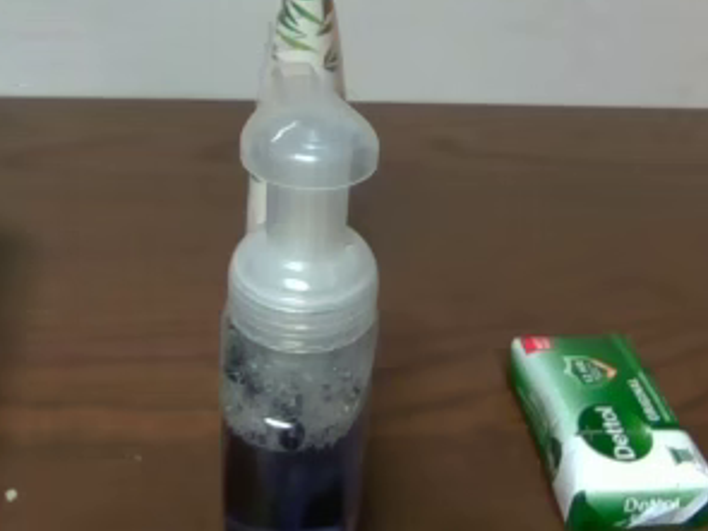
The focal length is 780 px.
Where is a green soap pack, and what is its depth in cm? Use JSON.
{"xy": [630, 472], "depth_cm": 28.1}
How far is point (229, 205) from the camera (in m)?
0.478
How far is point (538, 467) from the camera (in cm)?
31.5
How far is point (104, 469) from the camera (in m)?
0.301
